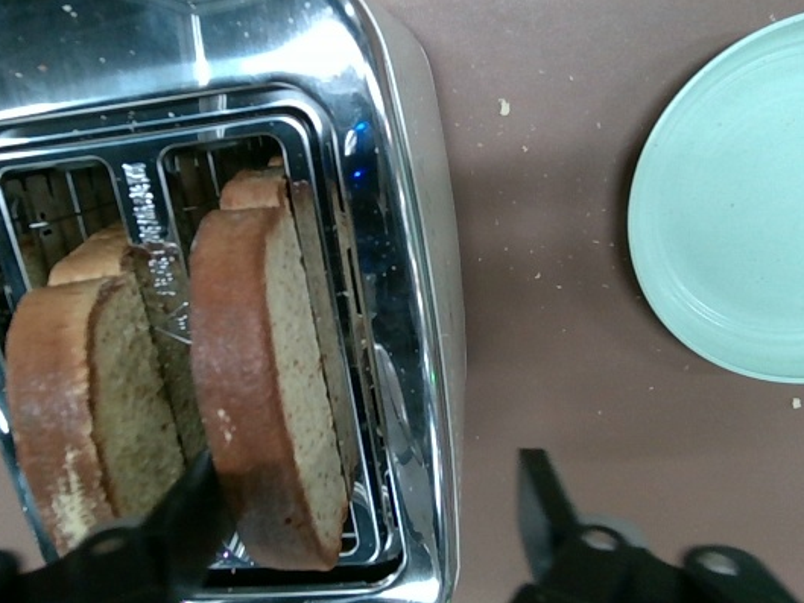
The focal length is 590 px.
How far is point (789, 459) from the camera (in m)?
0.369
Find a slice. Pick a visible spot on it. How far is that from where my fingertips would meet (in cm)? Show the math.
Where the fingertips would meet: pixel (373, 469), depth ≈ 16.4 cm
Slice: pixel (262, 395), depth ≈ 13.5 cm
Ahead = object depth - fingertip depth = 13.5 - 16.4 = -2.9 cm
Right of the fingertips ≈ -2.4 cm
Down from the fingertips ≈ -2.8 cm
Straight-line distance = √(ahead² + right² + down²) = √((-2.9)² + (-2.4)² + (-2.8)²) = 4.7 cm
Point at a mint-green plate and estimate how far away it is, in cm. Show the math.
Pixel: (762, 198)
Edges: (759, 32), (759, 377)
Size in the image = 377 - 32 = 345 px
Real size ≈ 18.9 cm
Depth = focal length · real size / size in the image = 590 · 18.9 / 345 = 32.3 cm
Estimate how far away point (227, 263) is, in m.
0.140
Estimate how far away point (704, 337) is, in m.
0.336
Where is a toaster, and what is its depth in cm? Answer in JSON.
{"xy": [104, 76], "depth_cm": 15.9}
